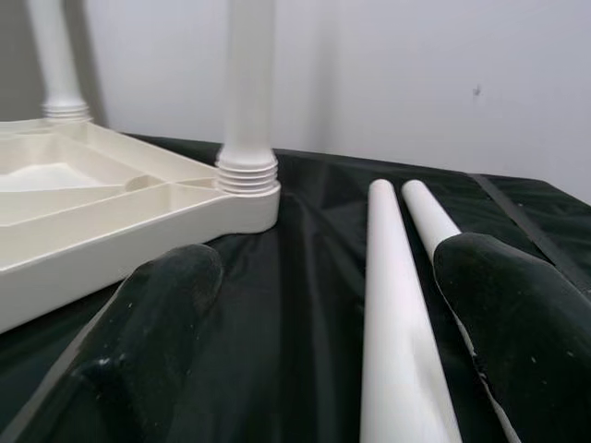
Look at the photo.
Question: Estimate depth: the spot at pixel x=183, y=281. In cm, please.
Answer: Roughly 7.7 cm.

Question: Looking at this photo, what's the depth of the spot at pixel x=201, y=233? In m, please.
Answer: Roughly 0.298 m.

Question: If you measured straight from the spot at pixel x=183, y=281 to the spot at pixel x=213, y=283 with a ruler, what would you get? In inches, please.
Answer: Roughly 0.7 in.

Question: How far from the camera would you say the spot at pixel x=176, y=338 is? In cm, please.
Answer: Roughly 7.1 cm.

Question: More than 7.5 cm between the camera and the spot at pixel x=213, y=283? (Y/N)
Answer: Y.

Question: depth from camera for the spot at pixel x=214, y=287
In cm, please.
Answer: Roughly 9.5 cm.

